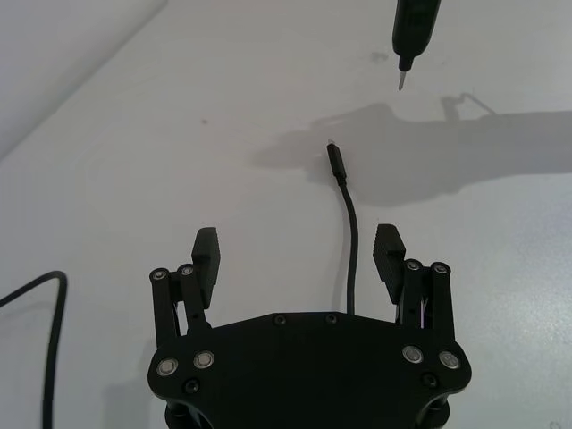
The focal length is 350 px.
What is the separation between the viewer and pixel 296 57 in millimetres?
393

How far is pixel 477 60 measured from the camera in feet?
1.109

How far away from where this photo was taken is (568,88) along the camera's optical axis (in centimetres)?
30.1

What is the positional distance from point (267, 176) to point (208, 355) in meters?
0.218

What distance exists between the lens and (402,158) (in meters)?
0.290

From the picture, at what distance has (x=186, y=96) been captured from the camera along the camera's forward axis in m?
0.391

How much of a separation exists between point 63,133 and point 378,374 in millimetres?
434

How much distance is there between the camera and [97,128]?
0.390 m

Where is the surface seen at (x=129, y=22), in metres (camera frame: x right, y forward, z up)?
(-0.227, 0.506, 0.281)

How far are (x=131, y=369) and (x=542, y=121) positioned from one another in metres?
0.373

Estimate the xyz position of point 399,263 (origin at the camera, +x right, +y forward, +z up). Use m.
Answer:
(0.050, 0.153, -0.021)

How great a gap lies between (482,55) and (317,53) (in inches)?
6.53

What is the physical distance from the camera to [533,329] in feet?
0.695

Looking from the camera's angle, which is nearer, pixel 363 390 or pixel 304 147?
pixel 363 390

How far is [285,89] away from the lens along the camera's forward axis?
366 mm

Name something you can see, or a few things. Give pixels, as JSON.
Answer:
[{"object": "cable", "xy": [354, 234]}]

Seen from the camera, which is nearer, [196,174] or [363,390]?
[363,390]

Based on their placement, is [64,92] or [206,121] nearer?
[206,121]
